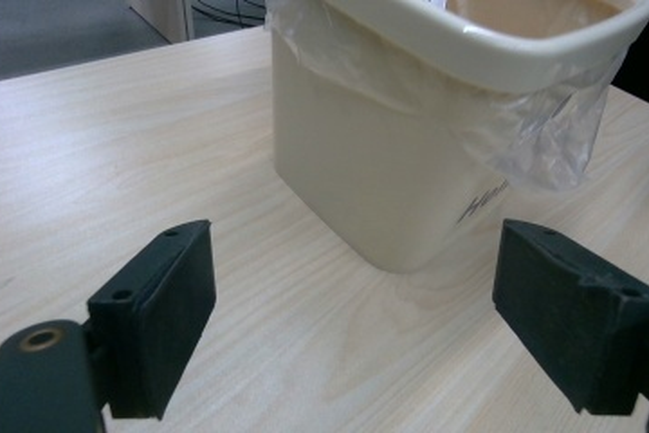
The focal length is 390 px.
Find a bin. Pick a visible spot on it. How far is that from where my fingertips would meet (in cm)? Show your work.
Where the fingertips would meet: at (359, 242), depth ~ 11.4 cm
Bin: at (438, 94), depth ~ 15.2 cm
Ahead = object depth - fingertip depth = 15.2 - 11.4 = 3.8 cm
Right of the fingertips ~ 3.4 cm
Down from the fingertips ~ -5.5 cm
Straight-line distance = sqrt(ahead**2 + right**2 + down**2) = sqrt(3.8**2 + 3.4**2 + (-5.5)**2) = 7.5 cm
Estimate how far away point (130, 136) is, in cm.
29.7
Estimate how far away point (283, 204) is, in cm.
27.2
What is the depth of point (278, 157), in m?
0.28
